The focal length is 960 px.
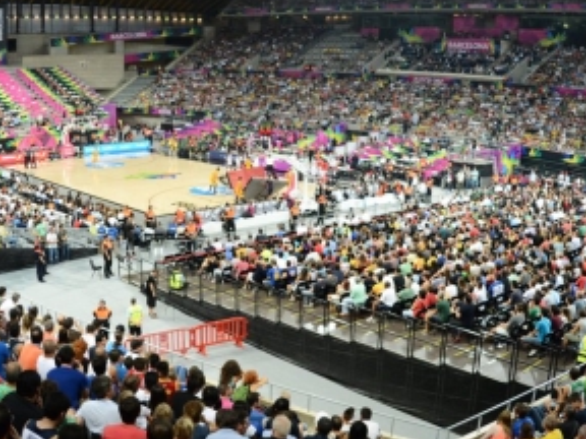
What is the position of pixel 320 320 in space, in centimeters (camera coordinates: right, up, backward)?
(54, -200, -1887)

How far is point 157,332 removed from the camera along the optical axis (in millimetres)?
19743

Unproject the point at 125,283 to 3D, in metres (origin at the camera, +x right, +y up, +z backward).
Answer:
(-4.31, -1.65, -24.48)

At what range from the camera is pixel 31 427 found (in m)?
6.61

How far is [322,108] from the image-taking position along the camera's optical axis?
54095 millimetres

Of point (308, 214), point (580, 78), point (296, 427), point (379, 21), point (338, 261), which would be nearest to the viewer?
point (296, 427)

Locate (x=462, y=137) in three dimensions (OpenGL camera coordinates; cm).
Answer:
(811, 392, -4597)

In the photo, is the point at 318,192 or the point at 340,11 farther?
the point at 340,11

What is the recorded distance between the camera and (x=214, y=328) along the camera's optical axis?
783 inches

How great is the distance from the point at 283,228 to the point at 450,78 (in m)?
26.7

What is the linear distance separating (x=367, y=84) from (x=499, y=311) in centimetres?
3925

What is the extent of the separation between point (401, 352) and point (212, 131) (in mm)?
37497

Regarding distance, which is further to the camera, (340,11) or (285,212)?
(340,11)

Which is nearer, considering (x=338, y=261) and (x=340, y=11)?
(x=338, y=261)

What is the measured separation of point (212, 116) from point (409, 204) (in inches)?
986

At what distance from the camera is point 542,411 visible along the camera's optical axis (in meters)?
12.0

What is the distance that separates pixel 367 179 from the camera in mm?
39185

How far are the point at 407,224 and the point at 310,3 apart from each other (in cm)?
4141

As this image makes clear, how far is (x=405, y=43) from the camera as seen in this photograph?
5934 centimetres

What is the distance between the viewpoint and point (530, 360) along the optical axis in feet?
52.1

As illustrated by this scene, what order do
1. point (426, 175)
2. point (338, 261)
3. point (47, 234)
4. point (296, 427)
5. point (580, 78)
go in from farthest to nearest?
1. point (580, 78)
2. point (426, 175)
3. point (47, 234)
4. point (338, 261)
5. point (296, 427)

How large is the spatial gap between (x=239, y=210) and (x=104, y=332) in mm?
18436

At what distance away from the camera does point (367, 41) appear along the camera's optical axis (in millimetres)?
61541
